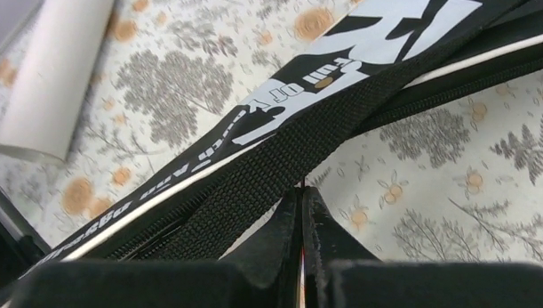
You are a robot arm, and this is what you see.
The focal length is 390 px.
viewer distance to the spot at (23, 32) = 561 mm
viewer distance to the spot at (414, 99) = 148 mm
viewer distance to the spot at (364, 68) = 212 mm
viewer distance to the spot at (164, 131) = 406 mm
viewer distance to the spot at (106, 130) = 435 mm
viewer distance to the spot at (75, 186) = 425 mm
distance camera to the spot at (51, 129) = 409 mm
